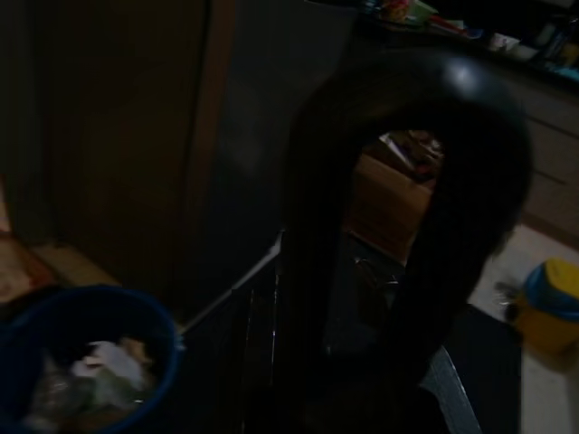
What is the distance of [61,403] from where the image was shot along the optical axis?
589mm

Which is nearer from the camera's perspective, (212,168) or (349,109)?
(349,109)

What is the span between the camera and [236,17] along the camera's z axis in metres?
0.542

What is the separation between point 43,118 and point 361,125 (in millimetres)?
1004

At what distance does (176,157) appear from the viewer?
67.3 centimetres

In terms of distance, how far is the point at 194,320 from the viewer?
987 millimetres

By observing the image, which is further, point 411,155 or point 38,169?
point 411,155

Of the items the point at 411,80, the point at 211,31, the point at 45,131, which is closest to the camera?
the point at 411,80

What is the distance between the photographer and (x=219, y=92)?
23.63 inches

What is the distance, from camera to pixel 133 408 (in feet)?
2.053

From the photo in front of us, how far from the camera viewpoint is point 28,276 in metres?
0.800

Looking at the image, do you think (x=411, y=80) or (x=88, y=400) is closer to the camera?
(x=411, y=80)

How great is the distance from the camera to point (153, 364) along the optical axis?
702 millimetres

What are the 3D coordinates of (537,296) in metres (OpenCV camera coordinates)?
(0.829, 0.270, 1.240)

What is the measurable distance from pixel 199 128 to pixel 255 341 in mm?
603

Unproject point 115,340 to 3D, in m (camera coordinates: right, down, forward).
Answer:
(-0.344, 0.244, 0.725)

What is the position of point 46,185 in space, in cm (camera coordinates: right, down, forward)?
(-62.6, -7.7, 94.9)

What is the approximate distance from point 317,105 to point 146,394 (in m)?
0.737

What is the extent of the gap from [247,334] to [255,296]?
0.036 feet

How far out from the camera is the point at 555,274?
4.053 feet

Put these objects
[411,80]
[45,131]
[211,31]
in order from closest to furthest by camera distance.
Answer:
1. [411,80]
2. [211,31]
3. [45,131]

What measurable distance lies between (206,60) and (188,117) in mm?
102

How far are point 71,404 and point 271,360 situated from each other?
685 mm
